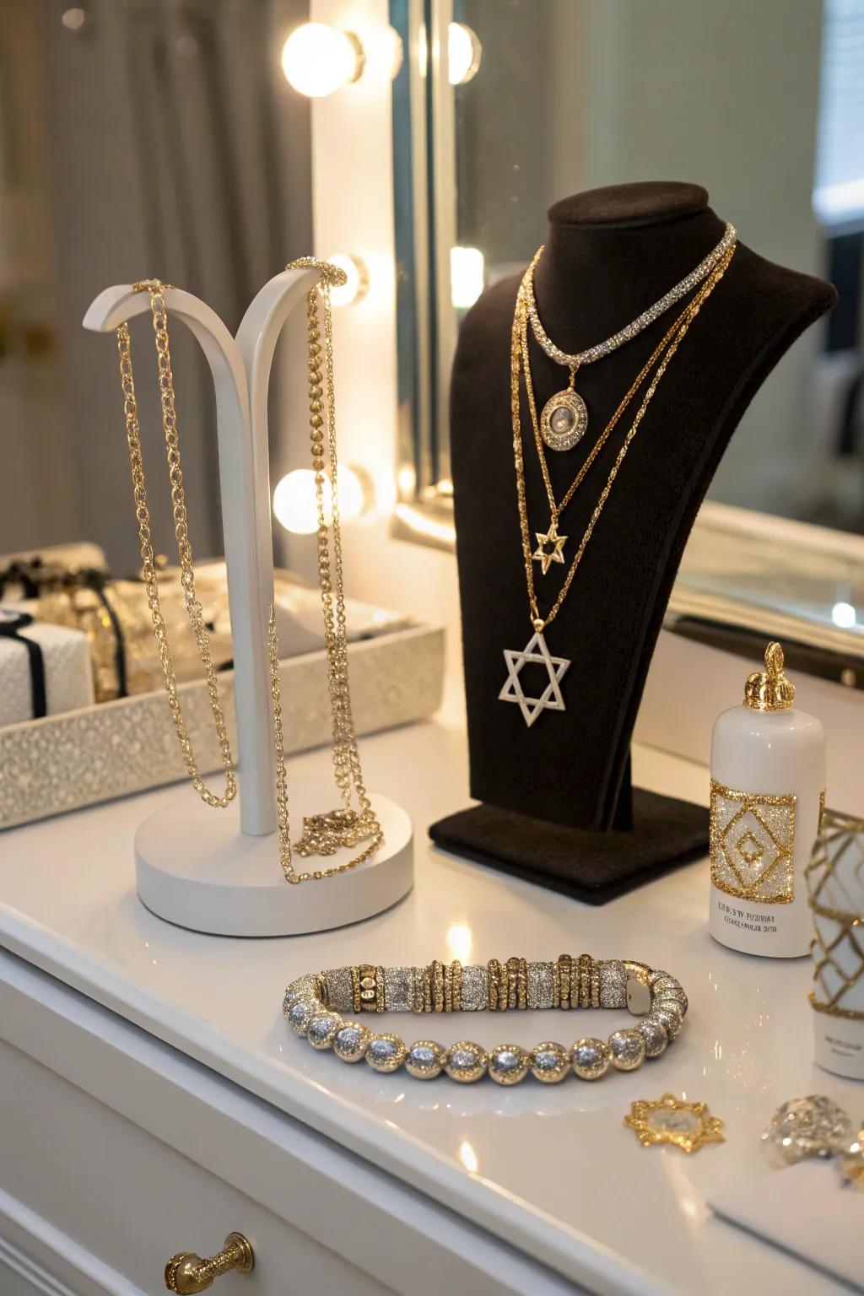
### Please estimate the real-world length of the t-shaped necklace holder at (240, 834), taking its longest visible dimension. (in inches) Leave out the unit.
9.3

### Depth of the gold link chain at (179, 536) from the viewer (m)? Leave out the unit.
0.795

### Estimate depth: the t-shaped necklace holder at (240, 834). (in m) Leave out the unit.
0.838

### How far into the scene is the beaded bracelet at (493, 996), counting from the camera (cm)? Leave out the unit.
74.8

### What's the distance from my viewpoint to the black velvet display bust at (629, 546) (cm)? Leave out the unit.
81.6

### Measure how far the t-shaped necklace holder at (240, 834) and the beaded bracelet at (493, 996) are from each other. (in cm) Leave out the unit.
14.0

